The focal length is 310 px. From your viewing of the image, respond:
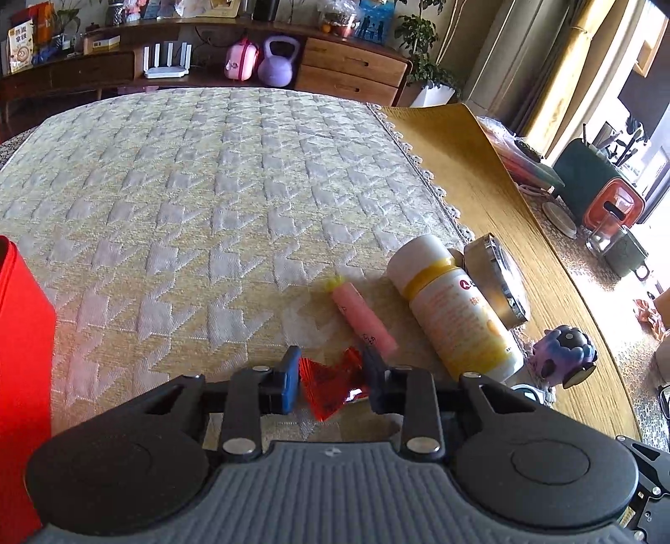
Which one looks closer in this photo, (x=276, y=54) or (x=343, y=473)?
(x=343, y=473)

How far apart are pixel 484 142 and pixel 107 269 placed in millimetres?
520

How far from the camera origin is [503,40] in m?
1.059

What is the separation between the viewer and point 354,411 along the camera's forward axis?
0.521 ft

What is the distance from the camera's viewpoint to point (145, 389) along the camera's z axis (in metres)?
0.134

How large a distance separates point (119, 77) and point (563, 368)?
73.22 inches

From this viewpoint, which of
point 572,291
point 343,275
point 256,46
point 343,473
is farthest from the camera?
point 256,46

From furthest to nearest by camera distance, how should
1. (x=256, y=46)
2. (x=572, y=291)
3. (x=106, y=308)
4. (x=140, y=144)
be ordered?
1. (x=256, y=46)
2. (x=572, y=291)
3. (x=140, y=144)
4. (x=106, y=308)

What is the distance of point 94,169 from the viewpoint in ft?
0.724

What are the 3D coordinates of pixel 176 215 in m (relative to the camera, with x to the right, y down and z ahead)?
(-0.117, -0.048, 0.213)

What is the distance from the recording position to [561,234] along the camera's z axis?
41.0cm

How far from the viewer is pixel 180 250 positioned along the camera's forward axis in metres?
0.194

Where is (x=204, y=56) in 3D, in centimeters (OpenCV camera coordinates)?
(-70.0, -122.8, 130.0)

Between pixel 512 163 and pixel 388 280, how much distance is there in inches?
15.93

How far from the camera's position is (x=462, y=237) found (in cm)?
29.2

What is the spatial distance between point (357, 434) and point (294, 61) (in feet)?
5.080

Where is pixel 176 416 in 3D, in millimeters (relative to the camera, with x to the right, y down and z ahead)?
(-39, 34, 66)

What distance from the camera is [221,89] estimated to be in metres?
0.387

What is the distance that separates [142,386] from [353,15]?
5.427 ft

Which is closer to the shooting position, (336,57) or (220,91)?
(220,91)

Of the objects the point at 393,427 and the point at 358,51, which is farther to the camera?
the point at 358,51

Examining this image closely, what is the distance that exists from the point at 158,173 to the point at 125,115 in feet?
0.515

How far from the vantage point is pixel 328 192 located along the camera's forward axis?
0.909ft
